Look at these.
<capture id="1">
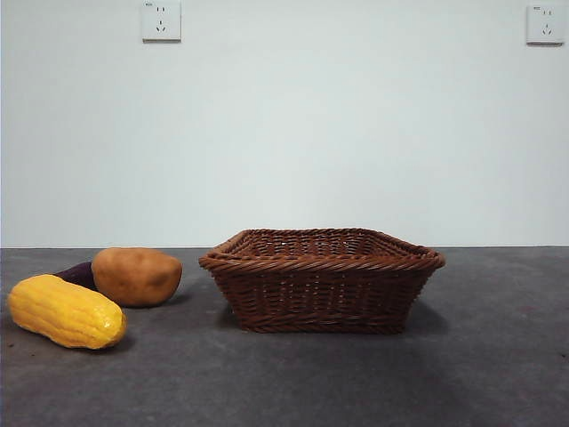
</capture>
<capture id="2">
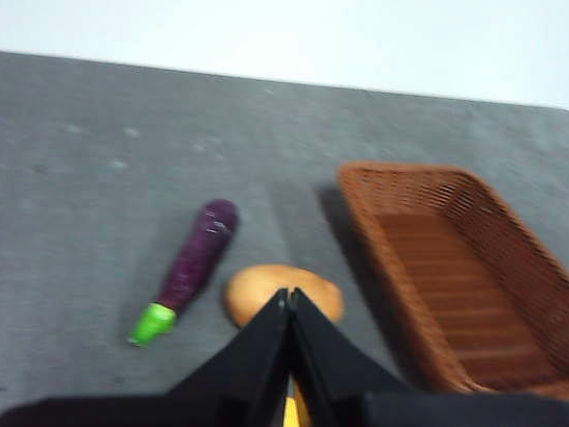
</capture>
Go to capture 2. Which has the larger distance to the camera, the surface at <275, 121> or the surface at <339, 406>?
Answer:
surface at <275, 121>
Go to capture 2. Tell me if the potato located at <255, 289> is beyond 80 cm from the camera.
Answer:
no
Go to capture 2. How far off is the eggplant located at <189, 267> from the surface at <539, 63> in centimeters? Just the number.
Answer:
89.1
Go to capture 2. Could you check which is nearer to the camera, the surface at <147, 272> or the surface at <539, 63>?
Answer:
surface at <147, 272>
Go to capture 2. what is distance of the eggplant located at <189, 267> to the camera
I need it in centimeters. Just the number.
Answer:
38.8
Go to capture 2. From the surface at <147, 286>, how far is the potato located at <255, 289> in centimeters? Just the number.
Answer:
10.4
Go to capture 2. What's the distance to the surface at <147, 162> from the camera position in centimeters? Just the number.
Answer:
54.7
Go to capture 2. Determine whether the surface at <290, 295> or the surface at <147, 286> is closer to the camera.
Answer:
surface at <290, 295>
